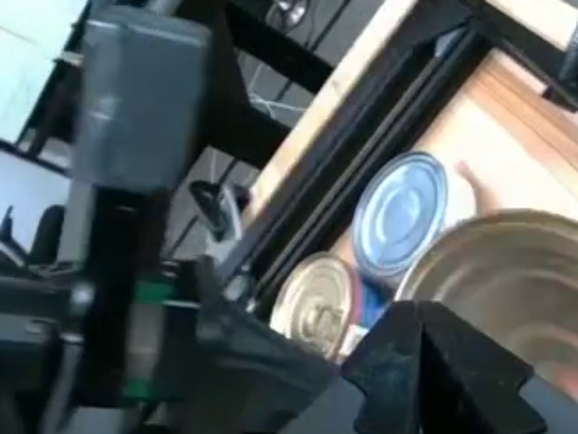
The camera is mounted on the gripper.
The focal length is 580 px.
foreground pick, the spot at column 370, row 265 vs the spot at column 63, row 404 ... the spot at column 63, row 404
the spot at column 482, row 361 to the spot at column 264, row 287 straight line ... 0.434 metres
the spot at column 264, row 287 or the spot at column 372, row 358 nearer camera ... the spot at column 372, row 358
distance from the spot at column 276, row 176 to the spot at column 445, row 317 ... 0.505 metres
farther target (the spot at column 276, row 176, the spot at column 445, row 317) ... the spot at column 276, row 176
